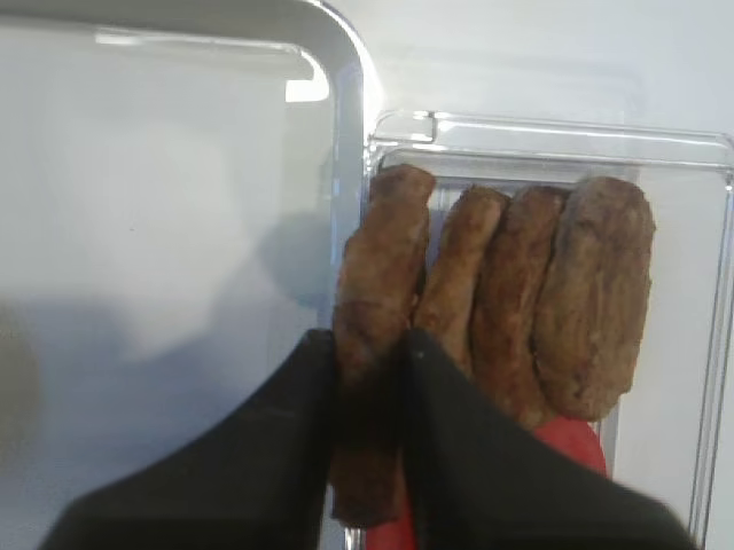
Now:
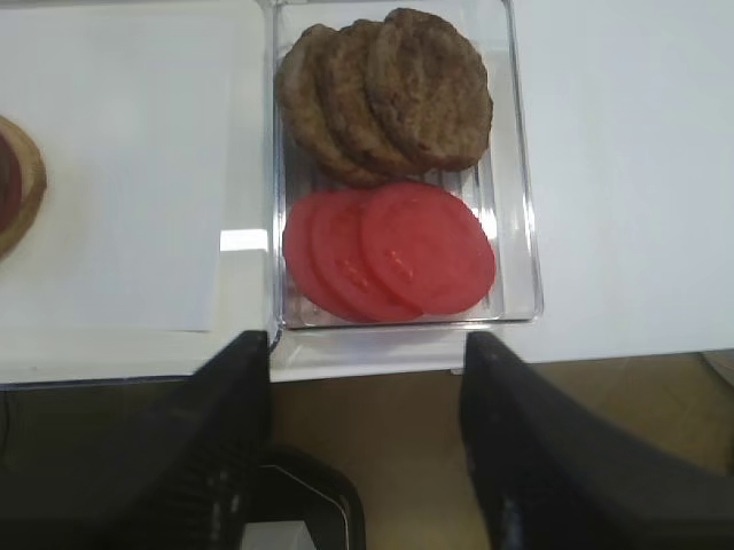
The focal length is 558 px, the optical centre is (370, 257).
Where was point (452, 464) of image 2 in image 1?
hidden
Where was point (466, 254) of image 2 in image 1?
hidden
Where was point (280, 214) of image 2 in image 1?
hidden
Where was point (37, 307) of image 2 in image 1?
out of view
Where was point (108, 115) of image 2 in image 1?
[66, 252]
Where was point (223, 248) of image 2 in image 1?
hidden
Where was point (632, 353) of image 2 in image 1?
out of view
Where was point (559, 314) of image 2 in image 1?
out of view
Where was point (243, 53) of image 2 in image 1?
[299, 156]
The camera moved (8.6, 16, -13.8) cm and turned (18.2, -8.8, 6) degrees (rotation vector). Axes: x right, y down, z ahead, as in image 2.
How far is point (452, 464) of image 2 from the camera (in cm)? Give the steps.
In image 1: hidden, so can't triangulate
Depth by eye ≈ 97.2 cm
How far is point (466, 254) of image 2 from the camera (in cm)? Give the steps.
In image 1: hidden, so can't triangulate
Depth by eye ≈ 31.2 cm
